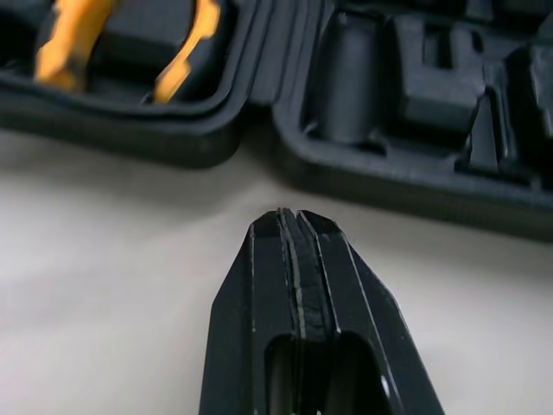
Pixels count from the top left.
The picture puts point 493,210 at a depth of 98 mm.
In the real scene, point 493,210 and point 377,279 are separated by 58 mm, point to point.
With point 377,279 set to zero depth, point 110,220 sits at 39 mm.
The range from the camera to point 293,106 is 95 mm.
Looking through the camera, point 186,228 is about 102 mm away.
In this image, the depth of point 223,59 is roughly 110 mm.
From where the picture was taken, point 341,124 is about 102 mm away.
